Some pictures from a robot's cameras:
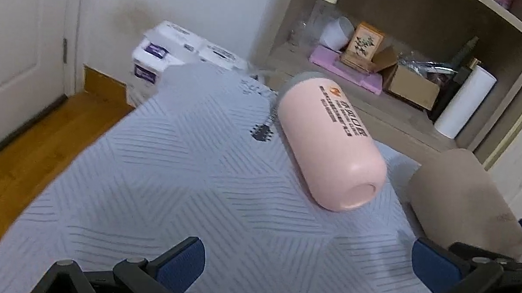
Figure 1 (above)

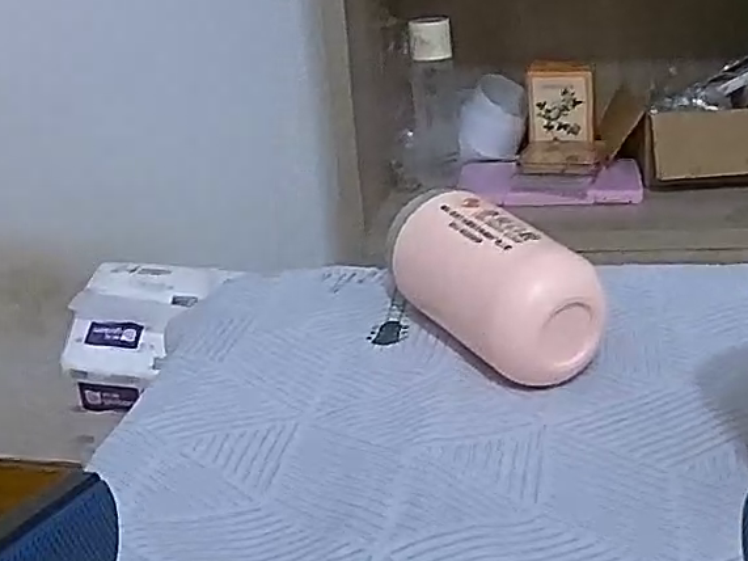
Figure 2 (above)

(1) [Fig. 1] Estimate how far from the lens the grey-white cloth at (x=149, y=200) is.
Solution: 18.6 cm
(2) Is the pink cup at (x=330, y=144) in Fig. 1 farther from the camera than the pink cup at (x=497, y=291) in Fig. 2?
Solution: No
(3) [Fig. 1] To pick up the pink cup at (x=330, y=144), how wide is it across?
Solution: 5.9 cm
